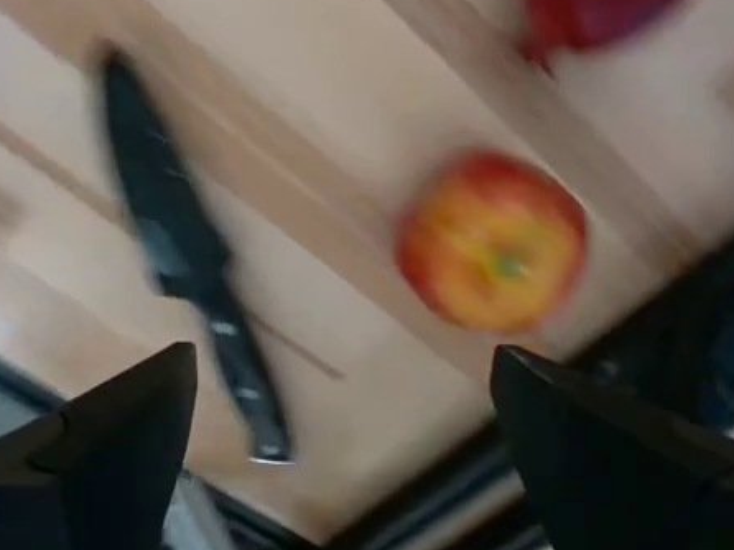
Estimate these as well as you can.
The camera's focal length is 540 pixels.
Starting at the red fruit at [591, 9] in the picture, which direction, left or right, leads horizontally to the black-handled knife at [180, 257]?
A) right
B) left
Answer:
B
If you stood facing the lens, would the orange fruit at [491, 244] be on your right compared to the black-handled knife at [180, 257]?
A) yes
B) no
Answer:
B
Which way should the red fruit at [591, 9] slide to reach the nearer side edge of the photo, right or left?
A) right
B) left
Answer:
A
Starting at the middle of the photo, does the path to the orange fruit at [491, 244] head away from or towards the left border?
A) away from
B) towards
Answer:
A
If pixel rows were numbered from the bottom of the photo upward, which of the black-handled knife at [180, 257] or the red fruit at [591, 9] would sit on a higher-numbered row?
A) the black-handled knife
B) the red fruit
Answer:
B
